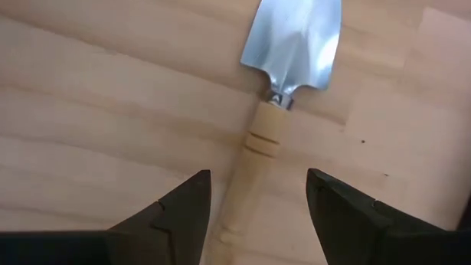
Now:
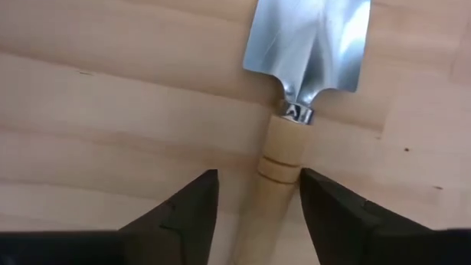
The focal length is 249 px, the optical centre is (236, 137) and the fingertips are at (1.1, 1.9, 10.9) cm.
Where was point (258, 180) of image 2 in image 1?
[244, 152]
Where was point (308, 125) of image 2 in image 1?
[288, 110]
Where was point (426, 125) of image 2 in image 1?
[379, 124]
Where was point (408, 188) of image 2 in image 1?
[363, 173]
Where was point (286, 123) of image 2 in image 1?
[271, 107]
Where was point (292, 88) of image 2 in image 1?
[277, 81]
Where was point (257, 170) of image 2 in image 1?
[245, 144]
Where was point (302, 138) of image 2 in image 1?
[283, 120]
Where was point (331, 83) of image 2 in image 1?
[308, 81]
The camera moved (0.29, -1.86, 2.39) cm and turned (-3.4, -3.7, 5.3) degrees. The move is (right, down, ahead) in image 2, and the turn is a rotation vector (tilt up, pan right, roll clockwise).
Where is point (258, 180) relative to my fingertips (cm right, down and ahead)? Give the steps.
Same point in image 1: (244, 152)
Lens distortion: small
Without the rotation = (244, 152) rotated by (3.4, 3.7, -5.3) degrees = (261, 136)
Parallax in y = 136 − 180 = -44 px
Pixels from centre = 136 − 137 = -1 px
Depth = (focal length × move down − pixels from centre × move ahead) / parallax = (249 × (-1.86) − (-1) × 2.39) / (-44) = (-463.14 − (-2.39)) / (-44) = -460.75 / (-44) = 10.5 cm
Right of the camera = (x − centre x) × depth / focal length = (258 − 236) × 10.5 / 249 = 0.9 cm
Down from the camera = (y − centre y) × depth / focal length = (180 − 137) × 10.5 / 249 = 1.8 cm
From the fingertips = (right, down, depth) − fingertips = (0.9, 1.8, 10.5) − (1.1, 1.9, 10.9) = (-0.2, -0.1, -0.4) cm
Between the fingers? yes
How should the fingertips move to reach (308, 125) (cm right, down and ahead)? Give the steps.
Same point in image 1: (288, 110)
Lens distortion: small
Without the rotation = (288, 110) rotated by (3.4, 3.7, -5.3) degrees = (302, 89)
Parallax in y = 89 − 125 = -36 px
Pixels from centre = 89 − 137 = -48 px
Depth = (focal length × move down − pixels from centre × move ahead) / parallax = (249 × (-1.86) − (-48) × 2.39) / (-36) = (-463.14 − (-114.72)) / (-36) = -348.42 / (-36) = 9.7 cm
Right of the camera = (x − centre x) × depth / focal length = (308 − 236) × 9.7 / 249 = 2.8 cm
Down from the camera = (y − centre y) × depth / focal length = (125 − 137) × 9.7 / 249 = -0.5 cm
From the fingertips = (right, down, depth) − fingertips = (2.8, -0.5, 9.7) − (1.1, 1.9, 10.9) = (1.7, -2.4, -1.2) cm
Between the fingers? no
